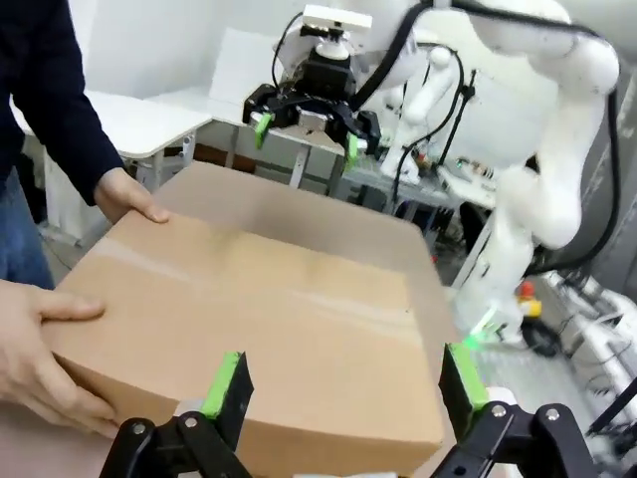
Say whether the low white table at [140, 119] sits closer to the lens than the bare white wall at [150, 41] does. yes
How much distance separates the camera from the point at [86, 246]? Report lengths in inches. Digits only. 62.7
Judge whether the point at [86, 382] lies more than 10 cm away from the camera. yes
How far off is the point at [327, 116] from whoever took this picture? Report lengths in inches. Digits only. 14.7
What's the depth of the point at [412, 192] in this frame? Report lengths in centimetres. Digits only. 180.9
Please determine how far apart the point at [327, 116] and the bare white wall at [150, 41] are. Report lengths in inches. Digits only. 75.5
